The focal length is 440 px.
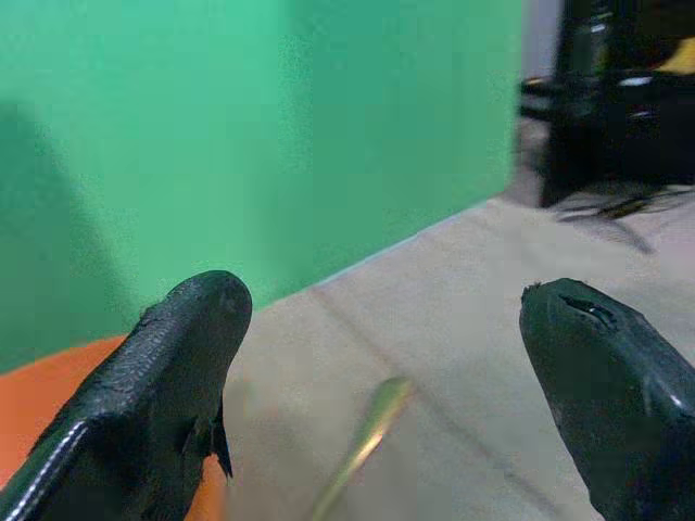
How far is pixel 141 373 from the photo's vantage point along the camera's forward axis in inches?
2.44

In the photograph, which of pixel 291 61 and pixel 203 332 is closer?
pixel 203 332

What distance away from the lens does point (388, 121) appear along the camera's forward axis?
35.5cm

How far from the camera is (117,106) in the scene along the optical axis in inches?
9.78

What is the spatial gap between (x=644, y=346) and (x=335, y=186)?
0.30 metres

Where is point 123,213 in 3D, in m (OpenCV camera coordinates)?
(-0.141, -0.031, 0.273)

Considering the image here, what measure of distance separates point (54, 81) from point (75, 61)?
0.59 inches

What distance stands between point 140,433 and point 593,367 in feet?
0.23

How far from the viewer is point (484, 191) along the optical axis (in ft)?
1.50

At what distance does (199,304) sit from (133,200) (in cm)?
22.8

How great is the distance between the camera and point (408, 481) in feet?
0.78

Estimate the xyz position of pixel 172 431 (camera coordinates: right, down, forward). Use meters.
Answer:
(-0.027, 0.025, 0.067)

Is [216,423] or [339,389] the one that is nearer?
[216,423]

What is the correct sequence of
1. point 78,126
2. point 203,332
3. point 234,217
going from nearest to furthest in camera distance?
point 203,332
point 78,126
point 234,217

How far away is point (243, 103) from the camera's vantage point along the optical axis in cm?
28.6

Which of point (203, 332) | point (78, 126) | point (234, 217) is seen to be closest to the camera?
point (203, 332)

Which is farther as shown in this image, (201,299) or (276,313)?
(276,313)

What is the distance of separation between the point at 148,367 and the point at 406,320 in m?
0.29

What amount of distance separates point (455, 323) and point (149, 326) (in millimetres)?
282

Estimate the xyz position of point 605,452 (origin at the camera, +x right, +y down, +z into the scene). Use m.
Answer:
(0.041, 0.031, 0.073)

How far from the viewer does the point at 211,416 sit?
81 mm

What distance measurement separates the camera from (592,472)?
77mm

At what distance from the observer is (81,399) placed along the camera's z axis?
5.9 centimetres
